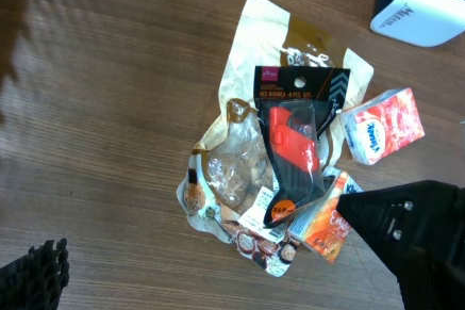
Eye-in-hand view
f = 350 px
**Question:** What's the depth to the crinkled snack bag near (228, 186)? Use centimetres. Round it. Number only.
**Answer:** 29

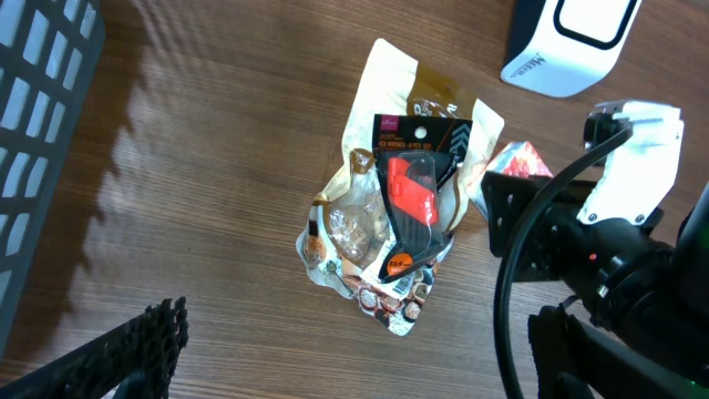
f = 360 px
**Question:** What's the depth to the crinkled snack bag near (348, 239)? Use centimetres. Round it. Number only.
**Answer:** 29

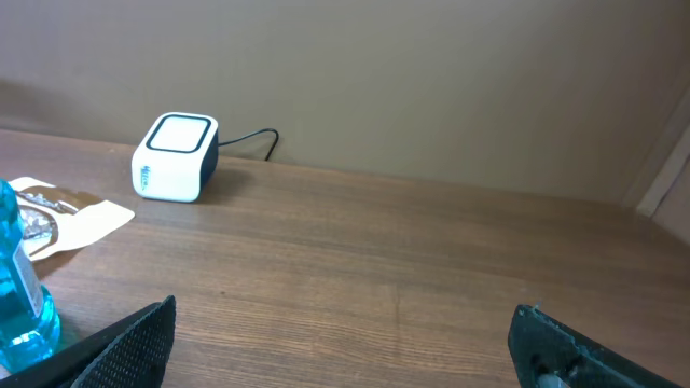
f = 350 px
**Question:** What's the depth to the crinkled packet? Use centimetres. Round it. Number only.
**Answer:** 39

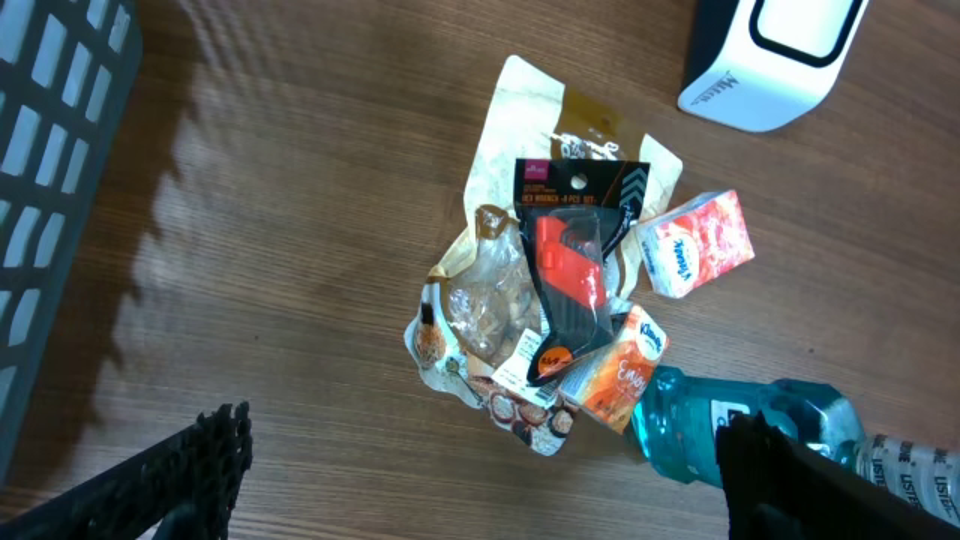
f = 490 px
**Question:** What's the depth to the crinkled packet near (474, 330)? Use centimetres. Round it. Number only.
**Answer:** 29

